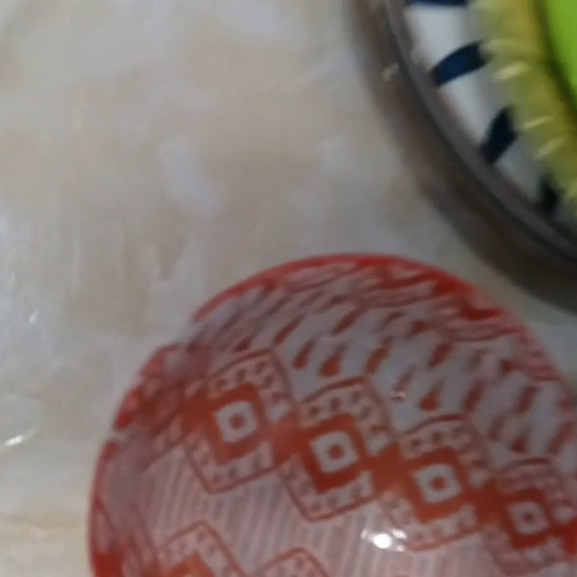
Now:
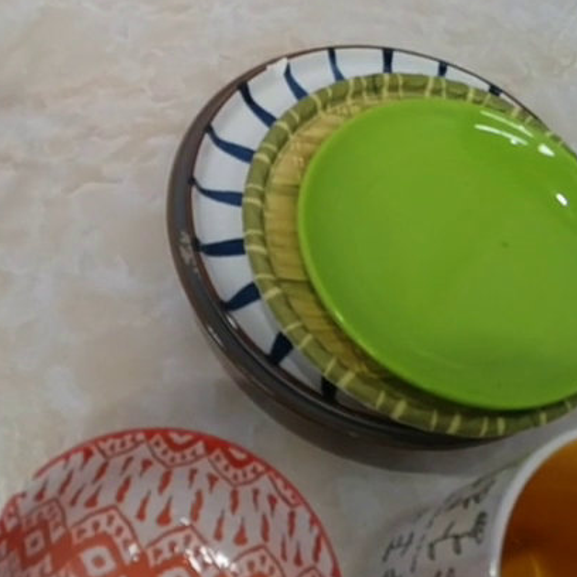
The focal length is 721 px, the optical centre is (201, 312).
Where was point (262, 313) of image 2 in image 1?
[474, 91]
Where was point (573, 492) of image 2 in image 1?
out of view
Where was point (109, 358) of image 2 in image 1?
[248, 132]
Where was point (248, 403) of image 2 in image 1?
[427, 213]
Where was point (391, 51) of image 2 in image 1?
out of view
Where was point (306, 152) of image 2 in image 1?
out of view
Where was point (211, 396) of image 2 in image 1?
[382, 198]
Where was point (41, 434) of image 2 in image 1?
[152, 234]
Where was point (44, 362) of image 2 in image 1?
[157, 131]
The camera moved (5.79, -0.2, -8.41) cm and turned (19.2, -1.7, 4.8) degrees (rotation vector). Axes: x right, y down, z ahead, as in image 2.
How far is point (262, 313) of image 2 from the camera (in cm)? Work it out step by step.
Match in image 1: (474, 91)
Lens distortion: too large to triangulate
Estimated depth ≈ 29.3 cm
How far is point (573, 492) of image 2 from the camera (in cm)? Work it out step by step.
Match in image 1: out of view, so can't triangulate
Estimated depth ≈ 22.3 cm
